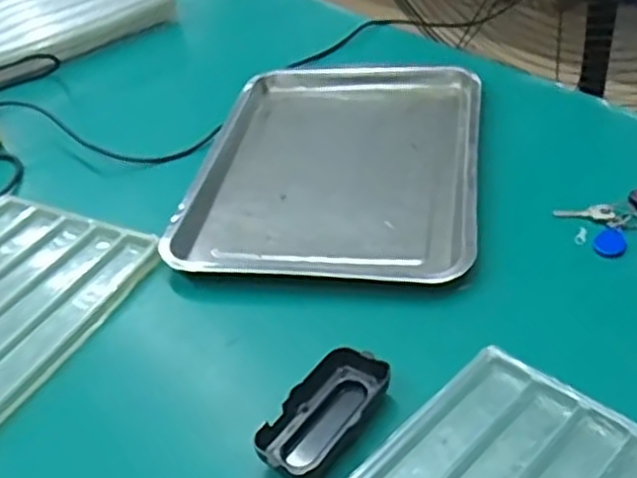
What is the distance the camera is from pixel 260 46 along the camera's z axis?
3.877 feet

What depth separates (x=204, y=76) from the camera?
1.129m

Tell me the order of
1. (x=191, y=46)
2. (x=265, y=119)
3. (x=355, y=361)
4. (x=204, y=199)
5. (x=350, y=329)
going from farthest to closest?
(x=191, y=46)
(x=265, y=119)
(x=204, y=199)
(x=350, y=329)
(x=355, y=361)

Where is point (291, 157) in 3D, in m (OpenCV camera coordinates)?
(-0.030, -0.091, 0.819)

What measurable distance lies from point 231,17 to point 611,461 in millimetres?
977

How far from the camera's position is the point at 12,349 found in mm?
624

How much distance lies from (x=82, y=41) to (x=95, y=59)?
2.9cm

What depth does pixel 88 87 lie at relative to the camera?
1.040m

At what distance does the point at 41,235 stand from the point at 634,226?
1.832 feet

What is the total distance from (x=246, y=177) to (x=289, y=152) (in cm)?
6.7

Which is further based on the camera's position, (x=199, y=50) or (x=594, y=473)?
(x=199, y=50)

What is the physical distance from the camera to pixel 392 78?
0.894 meters

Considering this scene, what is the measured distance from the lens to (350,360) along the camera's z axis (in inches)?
21.41

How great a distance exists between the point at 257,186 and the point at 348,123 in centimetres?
15.8

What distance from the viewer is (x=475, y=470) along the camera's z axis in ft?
1.588

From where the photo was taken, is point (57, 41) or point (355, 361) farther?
point (57, 41)

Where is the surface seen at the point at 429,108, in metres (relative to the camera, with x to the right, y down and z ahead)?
(0.131, -0.155, 0.862)

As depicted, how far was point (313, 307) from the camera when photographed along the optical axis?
2.182 feet

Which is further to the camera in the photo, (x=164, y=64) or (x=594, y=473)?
(x=164, y=64)

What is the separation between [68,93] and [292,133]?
366mm

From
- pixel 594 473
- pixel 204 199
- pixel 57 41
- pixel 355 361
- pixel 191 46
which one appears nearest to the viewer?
pixel 594 473

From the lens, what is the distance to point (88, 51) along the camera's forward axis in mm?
1047

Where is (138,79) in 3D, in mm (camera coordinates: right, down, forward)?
(-262, -233, 1080)
